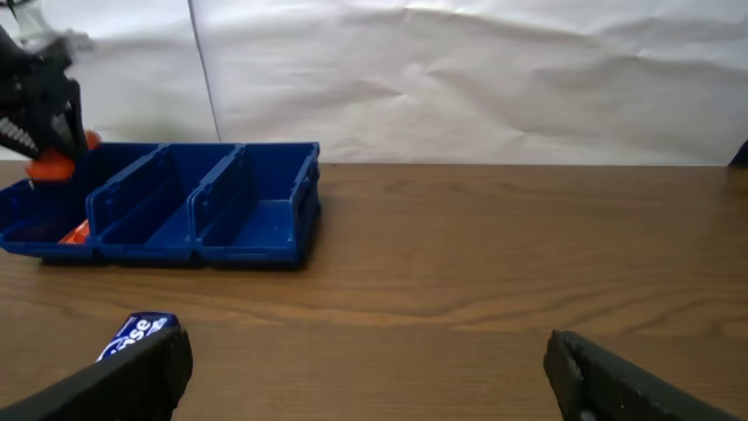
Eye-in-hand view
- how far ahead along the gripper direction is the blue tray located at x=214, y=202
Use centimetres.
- About 26.8 centimetres.
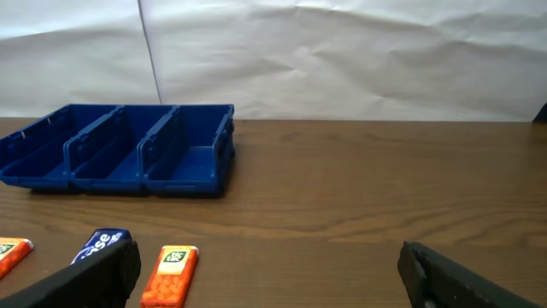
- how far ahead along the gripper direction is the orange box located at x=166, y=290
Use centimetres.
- About 8.7 centimetres.
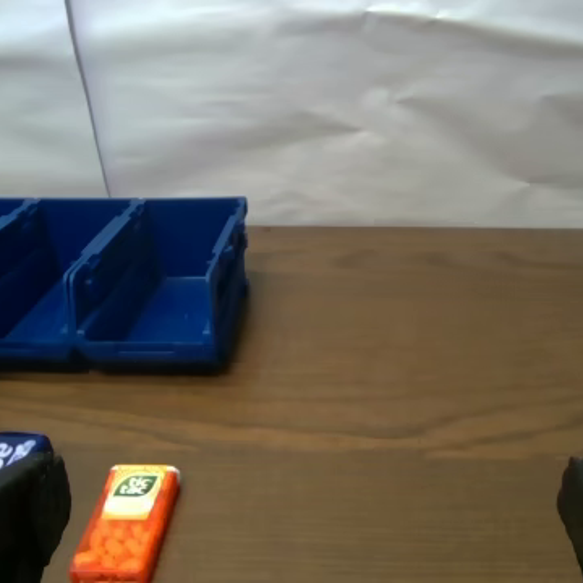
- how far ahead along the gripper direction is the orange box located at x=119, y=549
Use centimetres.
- About 8.7 centimetres.
